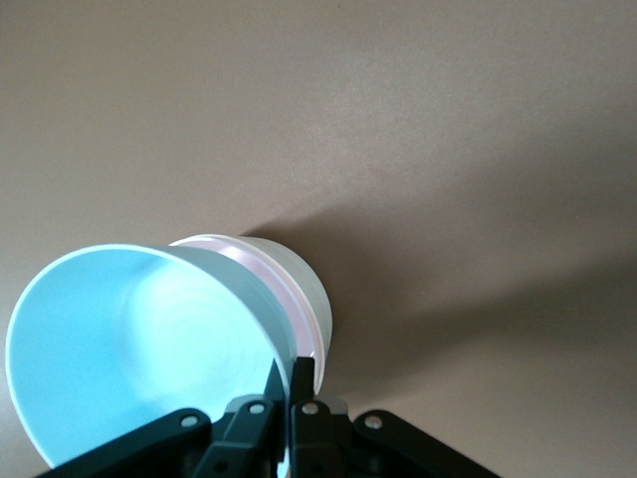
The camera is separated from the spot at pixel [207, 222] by 26 cm.
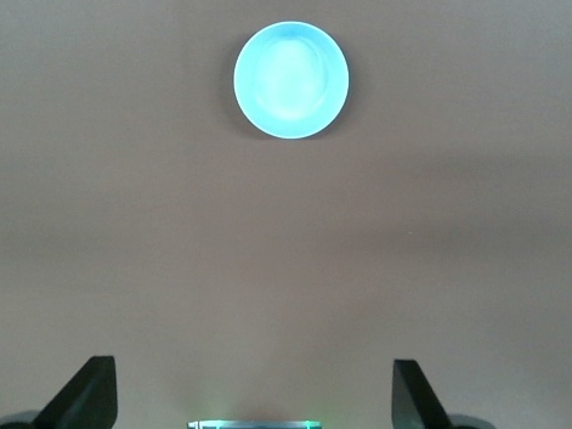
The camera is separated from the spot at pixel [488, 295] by 63 cm.
